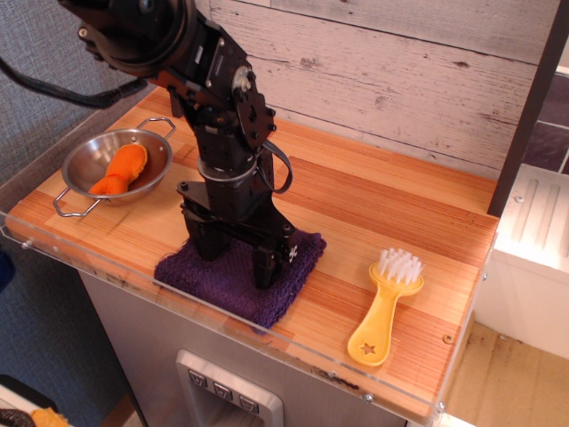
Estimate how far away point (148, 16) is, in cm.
22.7
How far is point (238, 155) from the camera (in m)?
0.348
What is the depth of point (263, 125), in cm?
35.2
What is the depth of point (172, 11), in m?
0.238
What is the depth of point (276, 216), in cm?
38.7
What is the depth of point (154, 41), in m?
0.234
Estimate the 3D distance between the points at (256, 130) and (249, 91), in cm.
3.2
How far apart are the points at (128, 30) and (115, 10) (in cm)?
1.8
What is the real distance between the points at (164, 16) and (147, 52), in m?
0.017
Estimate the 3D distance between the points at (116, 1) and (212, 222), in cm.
22.4
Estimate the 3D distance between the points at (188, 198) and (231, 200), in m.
0.052
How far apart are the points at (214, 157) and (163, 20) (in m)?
0.125
